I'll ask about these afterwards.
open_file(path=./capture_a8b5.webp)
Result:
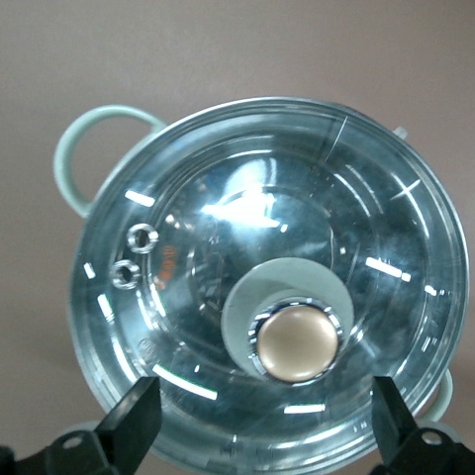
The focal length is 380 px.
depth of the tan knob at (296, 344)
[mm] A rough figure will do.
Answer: Roughly 172 mm from the viewpoint.
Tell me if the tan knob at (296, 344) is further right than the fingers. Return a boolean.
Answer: true
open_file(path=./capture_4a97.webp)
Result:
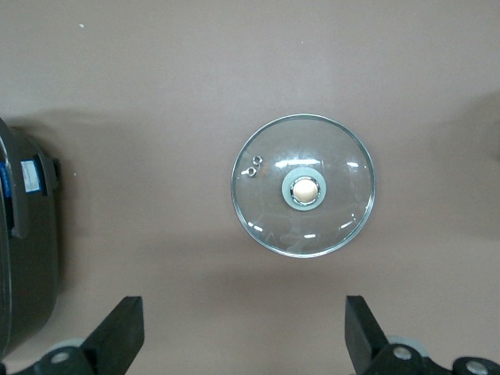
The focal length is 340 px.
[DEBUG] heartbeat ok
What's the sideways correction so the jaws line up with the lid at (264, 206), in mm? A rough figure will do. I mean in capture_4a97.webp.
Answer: Maybe 6 mm to the right.
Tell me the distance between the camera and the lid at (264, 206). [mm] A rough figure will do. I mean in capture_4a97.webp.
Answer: Maybe 577 mm.
